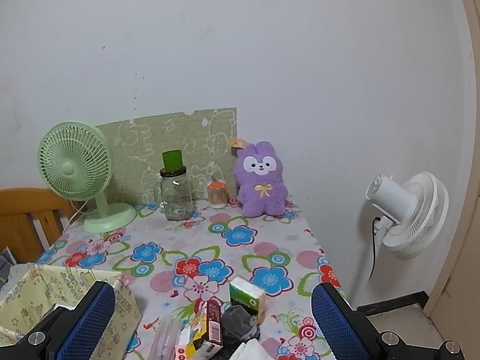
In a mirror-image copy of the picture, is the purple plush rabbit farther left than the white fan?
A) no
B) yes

A

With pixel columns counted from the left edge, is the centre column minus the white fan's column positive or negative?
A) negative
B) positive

A

